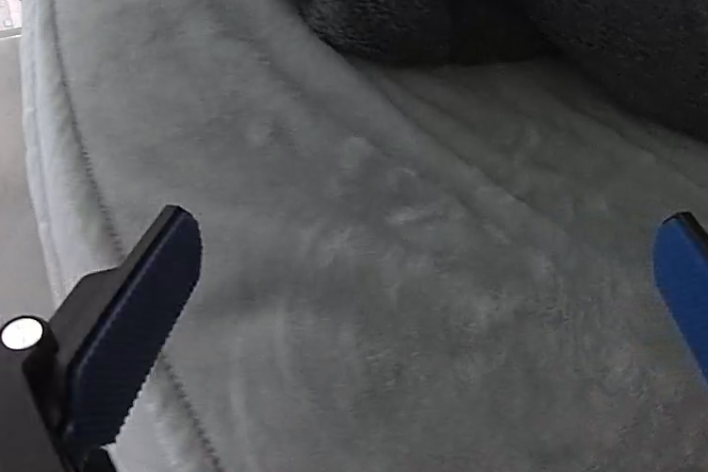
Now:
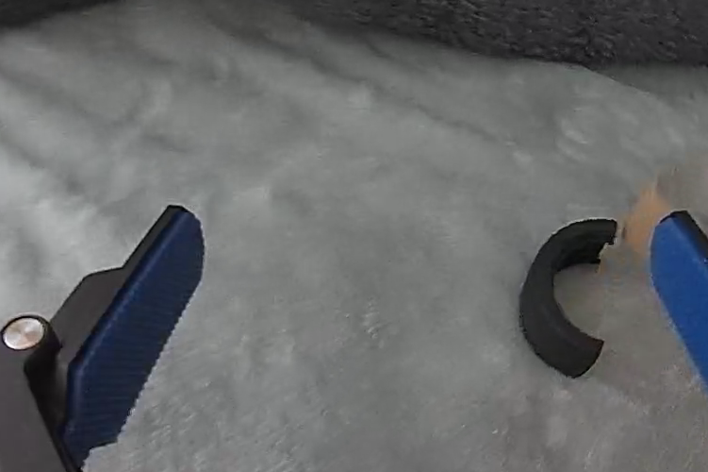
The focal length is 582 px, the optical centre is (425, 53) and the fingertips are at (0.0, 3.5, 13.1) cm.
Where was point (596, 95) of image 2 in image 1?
out of view
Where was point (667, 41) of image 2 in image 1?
out of view
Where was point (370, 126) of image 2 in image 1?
[654, 176]
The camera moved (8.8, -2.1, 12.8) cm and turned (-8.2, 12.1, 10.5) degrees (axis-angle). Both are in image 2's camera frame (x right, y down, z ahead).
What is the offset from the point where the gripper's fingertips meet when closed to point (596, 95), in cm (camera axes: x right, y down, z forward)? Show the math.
Same point in image 1: out of view, so can't triangulate
Depth by eye ≈ 26.0 cm
Right of the camera ≈ 7.9 cm
Down from the camera ≈ 2.0 cm
Offset = (right, down, depth) − fingertips = (7.9, 2.0, 26.0) − (0.0, 3.5, 13.1) = (7.9, -1.5, 12.9) cm
Would closing now pinch that exact spot? no
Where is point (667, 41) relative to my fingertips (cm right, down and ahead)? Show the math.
Same point in image 1: out of view, so can't triangulate
Depth by eye ≈ 27.4 cm
Right of the camera ≈ 12.2 cm
Down from the camera ≈ -0.6 cm
Offset = (right, down, depth) − fingertips = (12.2, -0.6, 27.4) − (0.0, 3.5, 13.1) = (12.2, -4.1, 14.3) cm
Would closing now pinch that exact spot? no
